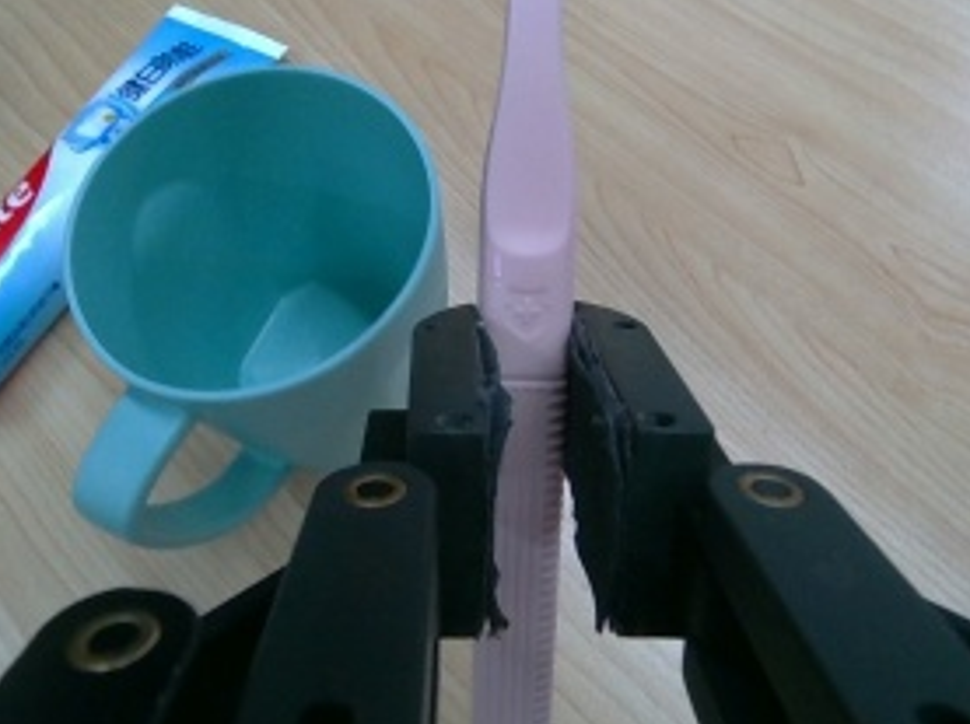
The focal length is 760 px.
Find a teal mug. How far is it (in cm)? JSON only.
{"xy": [260, 274], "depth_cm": 24.8}
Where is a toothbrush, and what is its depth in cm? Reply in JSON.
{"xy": [527, 211], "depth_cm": 8.7}
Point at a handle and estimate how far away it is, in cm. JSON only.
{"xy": [145, 424], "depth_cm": 16.2}
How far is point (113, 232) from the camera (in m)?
0.190
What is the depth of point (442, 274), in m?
0.178
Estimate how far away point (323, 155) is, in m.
0.214
